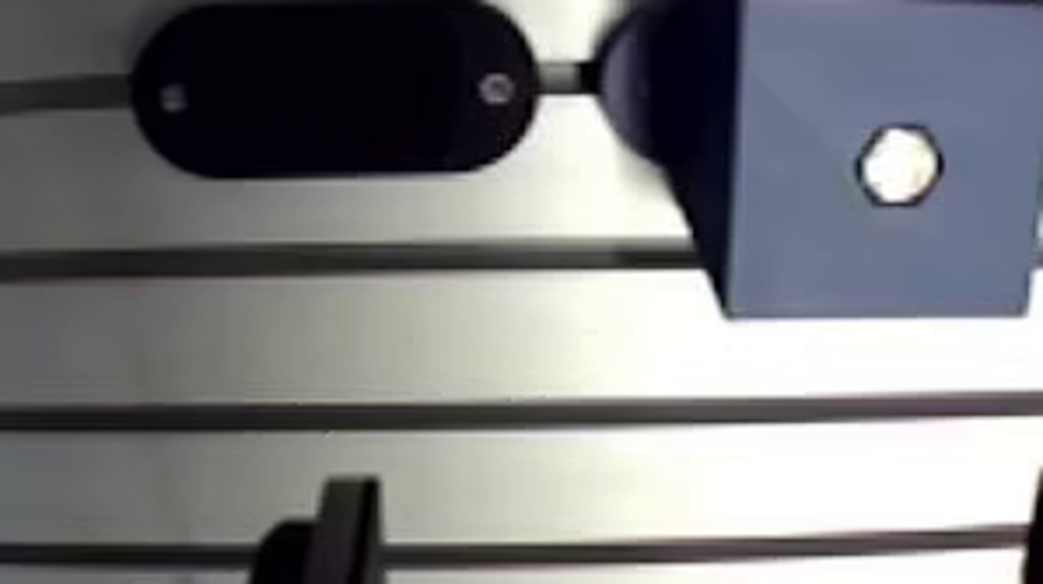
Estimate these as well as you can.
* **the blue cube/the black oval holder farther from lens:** The black oval holder.
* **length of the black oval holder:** 4.1 in.
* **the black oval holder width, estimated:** 1.8 in.
